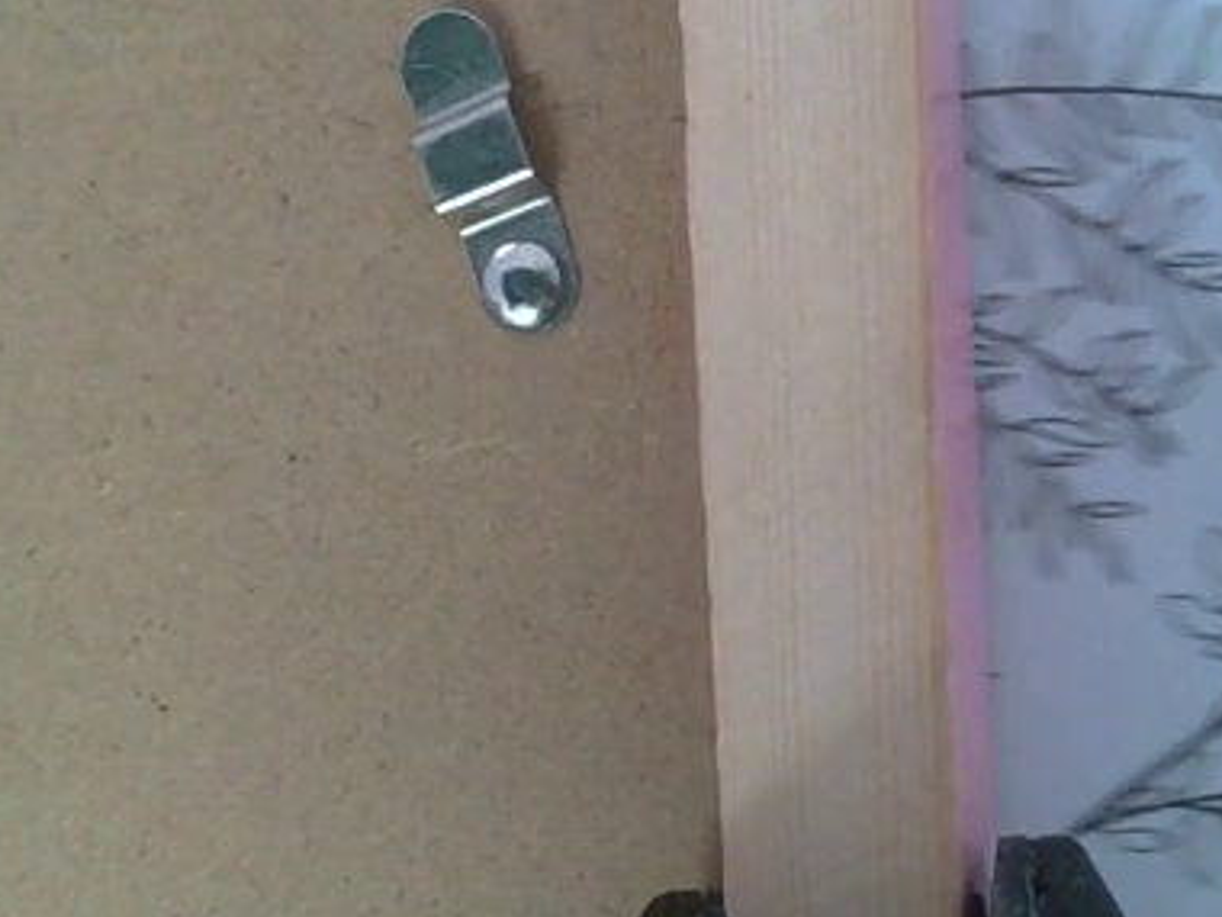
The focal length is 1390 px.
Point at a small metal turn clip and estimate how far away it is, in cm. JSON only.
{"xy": [490, 188], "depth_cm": 10.5}
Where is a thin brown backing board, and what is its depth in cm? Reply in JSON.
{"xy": [62, 683], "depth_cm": 11.8}
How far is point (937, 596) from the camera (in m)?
0.09
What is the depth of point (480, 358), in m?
0.11
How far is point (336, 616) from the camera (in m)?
0.11
